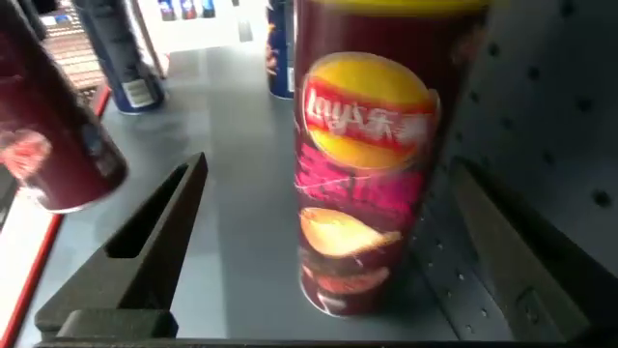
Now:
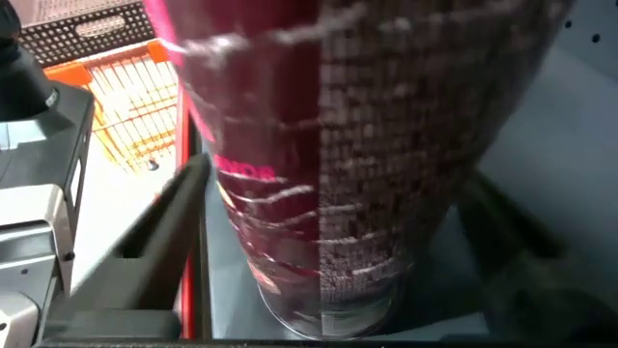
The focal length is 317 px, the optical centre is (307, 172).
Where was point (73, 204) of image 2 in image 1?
out of view
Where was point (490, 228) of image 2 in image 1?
on the gripper
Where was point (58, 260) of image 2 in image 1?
out of view
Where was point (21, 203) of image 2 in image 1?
out of view
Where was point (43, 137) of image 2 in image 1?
out of view
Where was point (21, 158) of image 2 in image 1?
out of view
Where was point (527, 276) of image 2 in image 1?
on the gripper
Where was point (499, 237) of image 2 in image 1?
on the gripper
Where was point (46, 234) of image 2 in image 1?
out of view
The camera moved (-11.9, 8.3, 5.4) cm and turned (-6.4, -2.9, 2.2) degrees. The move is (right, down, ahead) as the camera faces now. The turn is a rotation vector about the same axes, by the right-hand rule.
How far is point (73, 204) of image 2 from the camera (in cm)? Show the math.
Match in image 1: out of view, so can't triangulate
Depth by eye ≈ 37.3 cm
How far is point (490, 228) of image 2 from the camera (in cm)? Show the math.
Match in image 1: it moves with the camera, so can't triangulate
Depth by eye ≈ 9.2 cm
